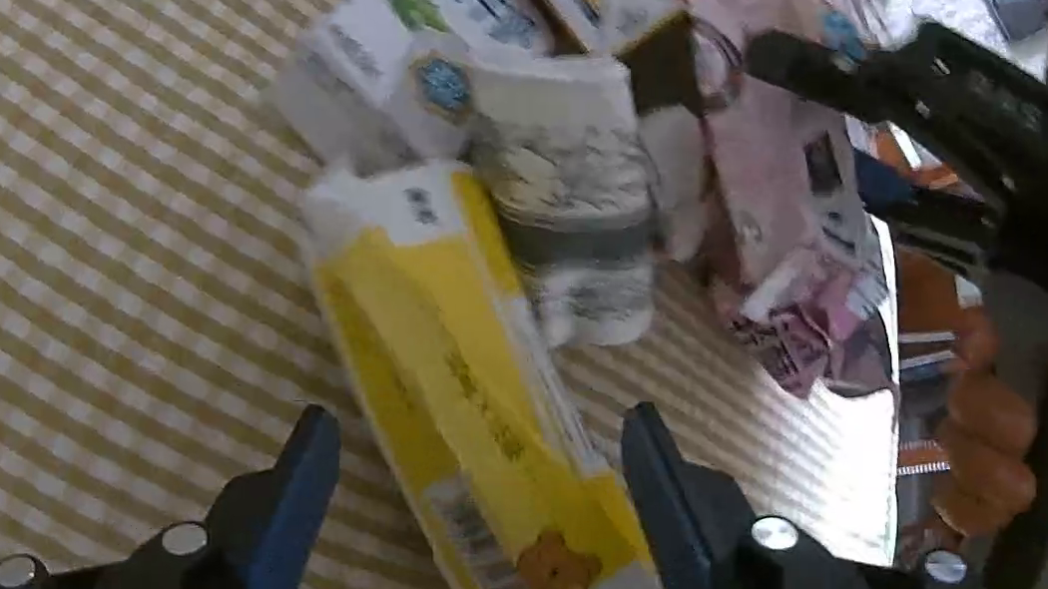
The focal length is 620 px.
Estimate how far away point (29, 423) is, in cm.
11.0
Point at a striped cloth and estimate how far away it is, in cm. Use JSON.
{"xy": [1, 303], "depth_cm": 11.3}
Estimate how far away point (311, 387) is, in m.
0.16
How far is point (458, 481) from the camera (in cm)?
13.5
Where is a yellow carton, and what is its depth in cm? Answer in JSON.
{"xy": [534, 533], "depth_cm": 12.8}
